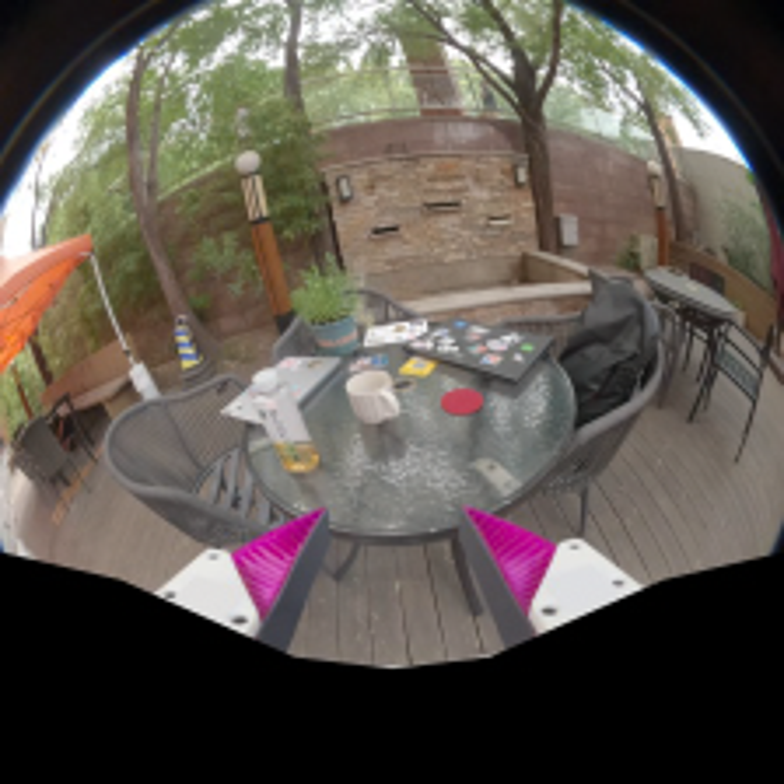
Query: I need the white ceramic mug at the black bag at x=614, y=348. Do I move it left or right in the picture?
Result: right
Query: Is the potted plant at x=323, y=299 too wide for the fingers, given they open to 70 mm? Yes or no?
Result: Yes.
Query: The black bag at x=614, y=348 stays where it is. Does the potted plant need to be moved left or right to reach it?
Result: right
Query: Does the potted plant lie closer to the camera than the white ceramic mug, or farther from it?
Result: farther
